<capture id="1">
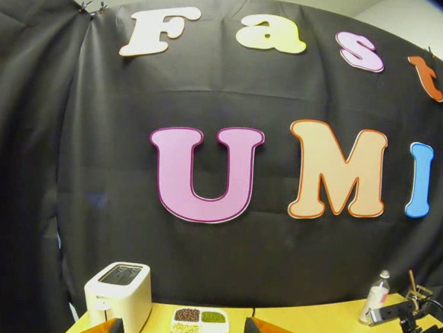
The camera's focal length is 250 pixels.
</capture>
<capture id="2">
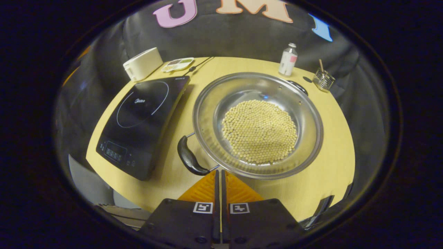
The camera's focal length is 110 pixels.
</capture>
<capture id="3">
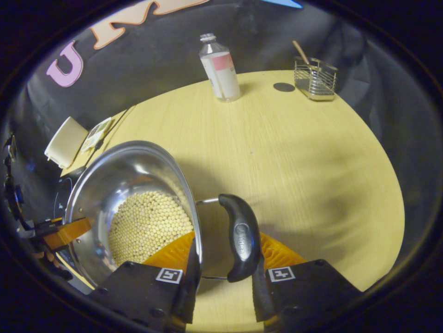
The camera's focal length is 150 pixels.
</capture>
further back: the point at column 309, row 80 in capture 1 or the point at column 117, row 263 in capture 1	the point at column 309, row 80 in capture 1
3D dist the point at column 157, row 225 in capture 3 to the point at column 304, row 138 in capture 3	28.0 centimeters
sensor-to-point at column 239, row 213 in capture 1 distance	65.2 centimeters
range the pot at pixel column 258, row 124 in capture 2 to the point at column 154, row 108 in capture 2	26.6 centimeters
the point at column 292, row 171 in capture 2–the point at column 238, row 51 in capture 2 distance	64.4 centimeters
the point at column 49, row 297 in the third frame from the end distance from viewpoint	54.0 centimeters
